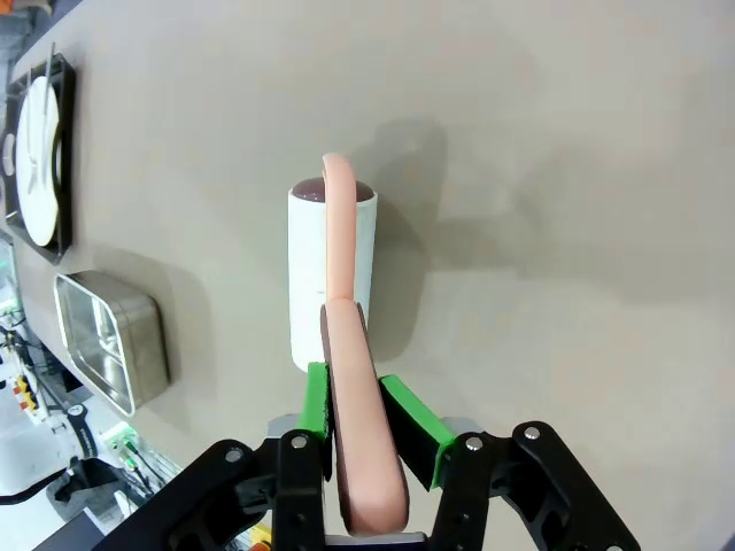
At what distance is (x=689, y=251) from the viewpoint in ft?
0.521

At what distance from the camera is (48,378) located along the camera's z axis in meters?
1.504

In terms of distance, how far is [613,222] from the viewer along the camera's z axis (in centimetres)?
17.6

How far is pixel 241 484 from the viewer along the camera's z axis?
0.302 feet

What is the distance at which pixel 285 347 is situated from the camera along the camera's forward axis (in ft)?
0.983

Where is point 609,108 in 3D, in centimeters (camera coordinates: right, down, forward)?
(11.3, -8.2, 16.2)

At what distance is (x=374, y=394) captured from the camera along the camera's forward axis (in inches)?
4.99

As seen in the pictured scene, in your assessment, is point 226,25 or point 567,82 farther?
point 226,25

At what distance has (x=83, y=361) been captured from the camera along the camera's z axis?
0.433 meters

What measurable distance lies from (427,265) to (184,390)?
0.982ft

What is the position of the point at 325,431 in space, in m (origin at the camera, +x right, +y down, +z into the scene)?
(-0.012, 0.042, 0.111)

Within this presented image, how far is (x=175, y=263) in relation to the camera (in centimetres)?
34.4

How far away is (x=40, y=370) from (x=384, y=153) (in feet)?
6.640

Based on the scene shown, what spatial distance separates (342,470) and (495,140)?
16.6cm

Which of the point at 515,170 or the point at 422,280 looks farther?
the point at 422,280

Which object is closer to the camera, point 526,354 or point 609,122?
point 609,122

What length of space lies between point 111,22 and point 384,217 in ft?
1.295
